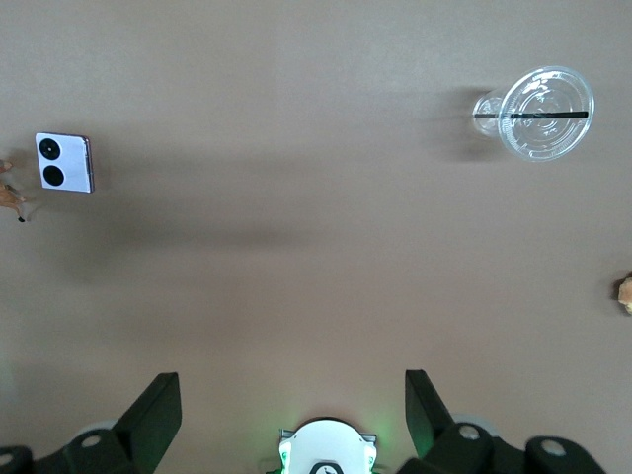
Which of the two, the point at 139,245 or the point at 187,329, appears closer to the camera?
the point at 139,245

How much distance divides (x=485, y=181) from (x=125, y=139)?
0.543m

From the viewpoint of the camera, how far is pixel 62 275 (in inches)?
25.64

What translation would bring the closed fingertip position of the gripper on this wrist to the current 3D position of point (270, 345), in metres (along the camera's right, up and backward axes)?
(-0.075, -0.129, -0.512)

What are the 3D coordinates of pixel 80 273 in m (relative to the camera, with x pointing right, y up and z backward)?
(-0.407, -0.059, -0.649)

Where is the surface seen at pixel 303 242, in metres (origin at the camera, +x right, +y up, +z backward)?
(-0.024, -0.006, -0.612)

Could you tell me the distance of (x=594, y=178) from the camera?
0.558m

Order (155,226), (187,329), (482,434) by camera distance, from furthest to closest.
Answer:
1. (187,329)
2. (155,226)
3. (482,434)

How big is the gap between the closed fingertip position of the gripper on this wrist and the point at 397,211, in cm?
45.7

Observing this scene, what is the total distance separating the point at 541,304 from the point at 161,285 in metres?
0.638

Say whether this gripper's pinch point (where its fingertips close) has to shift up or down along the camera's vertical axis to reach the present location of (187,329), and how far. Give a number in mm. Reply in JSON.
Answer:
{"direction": "down", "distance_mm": 101}

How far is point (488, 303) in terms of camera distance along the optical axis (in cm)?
63.2

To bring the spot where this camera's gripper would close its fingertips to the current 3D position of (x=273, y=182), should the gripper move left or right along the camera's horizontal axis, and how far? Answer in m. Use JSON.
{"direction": "left", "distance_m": 0.058}

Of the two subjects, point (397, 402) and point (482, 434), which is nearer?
point (482, 434)

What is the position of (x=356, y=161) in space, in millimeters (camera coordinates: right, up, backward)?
(57, 114, -568)

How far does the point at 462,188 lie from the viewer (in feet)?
1.879

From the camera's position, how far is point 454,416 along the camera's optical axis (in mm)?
710

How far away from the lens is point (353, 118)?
54.9 cm

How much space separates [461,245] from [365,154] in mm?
209

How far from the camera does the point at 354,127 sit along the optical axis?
553mm

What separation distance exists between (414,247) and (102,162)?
0.504 metres

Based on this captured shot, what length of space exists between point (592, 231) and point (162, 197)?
2.201 ft

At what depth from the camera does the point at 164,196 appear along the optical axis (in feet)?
1.963

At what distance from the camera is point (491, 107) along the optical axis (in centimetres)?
52.9

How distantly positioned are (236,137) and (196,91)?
0.279 feet

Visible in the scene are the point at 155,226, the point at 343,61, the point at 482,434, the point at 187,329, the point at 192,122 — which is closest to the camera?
the point at 482,434
